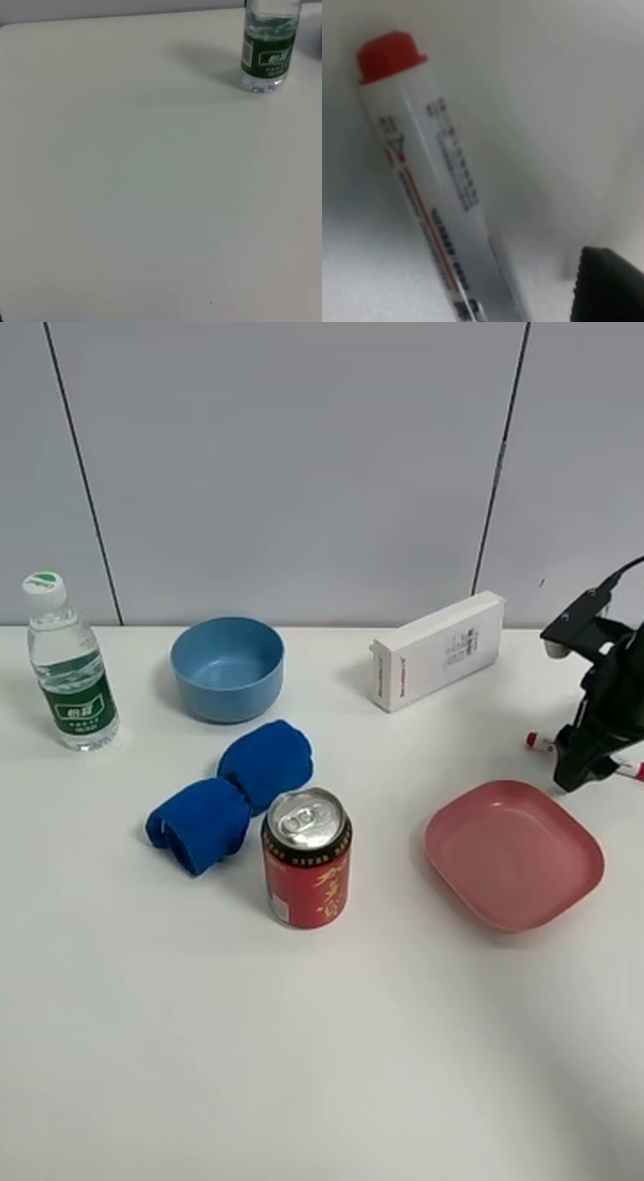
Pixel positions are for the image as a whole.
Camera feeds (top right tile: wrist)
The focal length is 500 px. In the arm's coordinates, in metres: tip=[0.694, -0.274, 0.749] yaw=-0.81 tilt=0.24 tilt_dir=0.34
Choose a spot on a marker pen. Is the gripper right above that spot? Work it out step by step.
Marker pen: pixel (433, 185)
Going straight down, the gripper lands at: (434, 290)
Error right in the picture ≈ -0.001 m
Error up in the picture ≈ 0.028 m
Picture right, in the arm's axes = (cos(yaw), sin(yaw)) = (cos(-0.81), sin(-0.81)) = (0.689, -0.724)
Picture up, in the arm's axes = (-sin(yaw), cos(yaw)) = (0.724, 0.689)
Move = error right * picture right + error up * picture up = -0.001 * (0.689, -0.724) + 0.028 * (0.724, 0.689) = (0.020, 0.020) m
Goal = tip + move = (0.694, -0.274) + (0.020, 0.020) = (0.714, -0.254) m
Length of the move = sqrt(0.020^2 + 0.020^2) = 0.028 m
Lined up (within 0.02 m)? 0.028 >= 0.02, so no
